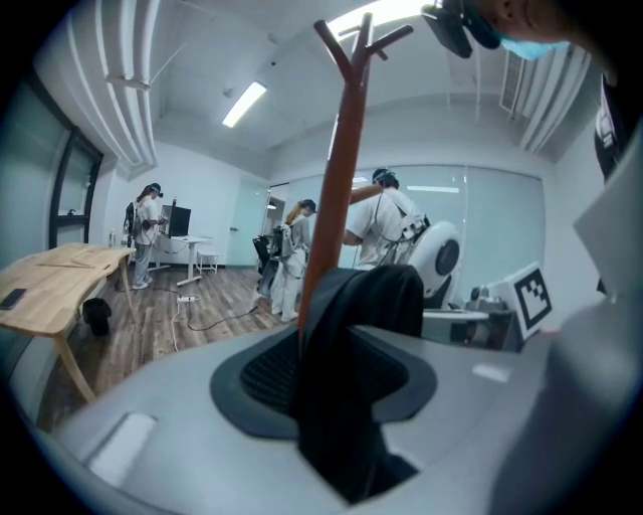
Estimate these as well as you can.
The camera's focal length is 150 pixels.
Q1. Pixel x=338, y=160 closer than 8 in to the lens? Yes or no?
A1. yes

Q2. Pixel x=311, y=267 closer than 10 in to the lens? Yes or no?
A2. yes

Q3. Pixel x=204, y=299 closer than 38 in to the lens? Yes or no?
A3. no

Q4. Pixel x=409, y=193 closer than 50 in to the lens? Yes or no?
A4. no

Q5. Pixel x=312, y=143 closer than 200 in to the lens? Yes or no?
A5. yes

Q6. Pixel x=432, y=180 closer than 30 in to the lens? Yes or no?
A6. no

